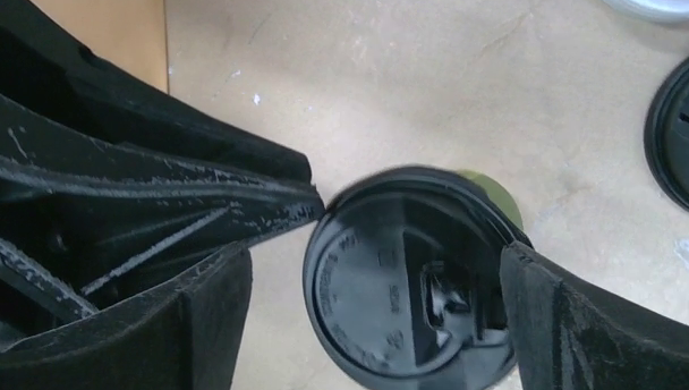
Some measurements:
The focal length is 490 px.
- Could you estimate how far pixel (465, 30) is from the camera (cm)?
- approximately 25.9 centimeters
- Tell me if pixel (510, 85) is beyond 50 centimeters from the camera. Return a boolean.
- false
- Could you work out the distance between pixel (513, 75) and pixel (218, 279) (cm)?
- approximately 19.6 centimeters
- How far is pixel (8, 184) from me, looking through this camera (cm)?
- approximately 11.9 centimeters
